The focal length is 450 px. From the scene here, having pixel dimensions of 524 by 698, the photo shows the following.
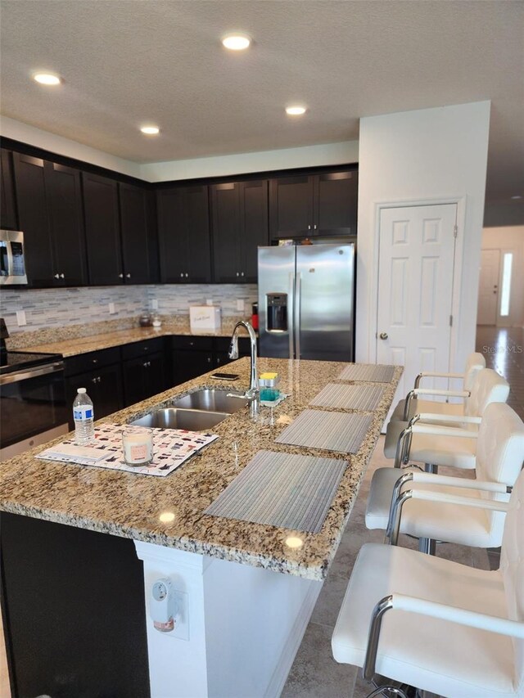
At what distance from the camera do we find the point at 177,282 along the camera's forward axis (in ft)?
16.4

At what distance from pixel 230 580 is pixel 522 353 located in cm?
841

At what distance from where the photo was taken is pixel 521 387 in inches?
222

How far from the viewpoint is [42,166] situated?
11.5 ft

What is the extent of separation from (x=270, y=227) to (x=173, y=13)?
2.51m

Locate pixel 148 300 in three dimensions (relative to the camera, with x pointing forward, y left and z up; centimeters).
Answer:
(541, 137, 58)

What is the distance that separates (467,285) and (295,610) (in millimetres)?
2846

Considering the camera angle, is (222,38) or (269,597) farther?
(222,38)

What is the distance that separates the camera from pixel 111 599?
3.86 feet

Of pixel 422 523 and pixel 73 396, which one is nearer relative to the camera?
pixel 422 523

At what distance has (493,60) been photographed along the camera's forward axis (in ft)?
8.57

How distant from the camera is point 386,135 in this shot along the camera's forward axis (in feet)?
11.8

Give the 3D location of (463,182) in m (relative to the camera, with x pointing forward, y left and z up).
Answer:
(3.48, -1.58, 1.30)

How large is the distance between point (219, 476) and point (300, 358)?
2.83m

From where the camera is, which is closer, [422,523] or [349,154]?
[422,523]

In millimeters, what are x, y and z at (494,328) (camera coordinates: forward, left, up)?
(11094, -5788, 509)

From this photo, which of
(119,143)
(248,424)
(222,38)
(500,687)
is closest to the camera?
(500,687)

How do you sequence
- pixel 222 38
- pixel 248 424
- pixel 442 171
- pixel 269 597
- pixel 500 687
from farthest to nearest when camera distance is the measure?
pixel 442 171 > pixel 222 38 > pixel 248 424 > pixel 269 597 > pixel 500 687

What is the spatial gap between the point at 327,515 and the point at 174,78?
9.13ft

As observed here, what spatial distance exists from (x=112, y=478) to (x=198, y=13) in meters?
2.12

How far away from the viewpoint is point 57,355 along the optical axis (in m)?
3.38

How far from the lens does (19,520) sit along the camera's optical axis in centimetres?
127

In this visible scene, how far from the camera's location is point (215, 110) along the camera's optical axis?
3348 millimetres
